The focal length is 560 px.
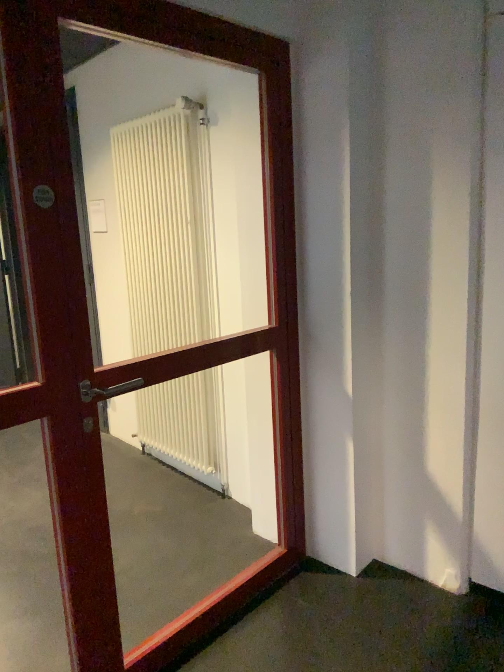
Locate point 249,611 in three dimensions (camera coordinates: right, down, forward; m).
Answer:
(-0.01, 1.11, 2.19)

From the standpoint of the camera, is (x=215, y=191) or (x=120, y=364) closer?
(x=120, y=364)

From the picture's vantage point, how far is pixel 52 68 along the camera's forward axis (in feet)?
4.73

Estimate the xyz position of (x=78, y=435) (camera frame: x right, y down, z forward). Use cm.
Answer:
(-50, 31, 160)

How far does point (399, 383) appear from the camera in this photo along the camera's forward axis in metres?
2.27

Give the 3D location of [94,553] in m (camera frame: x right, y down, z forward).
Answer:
(-0.47, 0.68, 1.68)

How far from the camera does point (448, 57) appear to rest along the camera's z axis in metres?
1.93

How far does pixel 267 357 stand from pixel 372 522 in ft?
2.84

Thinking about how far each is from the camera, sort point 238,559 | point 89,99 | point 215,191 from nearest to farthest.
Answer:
point 238,559 → point 215,191 → point 89,99

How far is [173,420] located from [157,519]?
60 cm

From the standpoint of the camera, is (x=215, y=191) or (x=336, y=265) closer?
(x=336, y=265)

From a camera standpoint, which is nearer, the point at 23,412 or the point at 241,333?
the point at 23,412

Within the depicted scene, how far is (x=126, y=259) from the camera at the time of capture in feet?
11.4

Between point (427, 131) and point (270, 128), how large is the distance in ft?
1.93

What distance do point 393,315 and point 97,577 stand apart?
56.1 inches

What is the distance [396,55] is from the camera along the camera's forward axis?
2.05 m

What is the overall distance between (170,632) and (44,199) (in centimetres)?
152

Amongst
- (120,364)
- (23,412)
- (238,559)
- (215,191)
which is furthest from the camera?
(215,191)

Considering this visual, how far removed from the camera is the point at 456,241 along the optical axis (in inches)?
79.1

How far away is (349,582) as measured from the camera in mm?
2336

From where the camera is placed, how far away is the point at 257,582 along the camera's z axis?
2260 mm

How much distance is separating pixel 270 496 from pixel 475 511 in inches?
35.6

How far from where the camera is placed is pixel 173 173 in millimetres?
2898
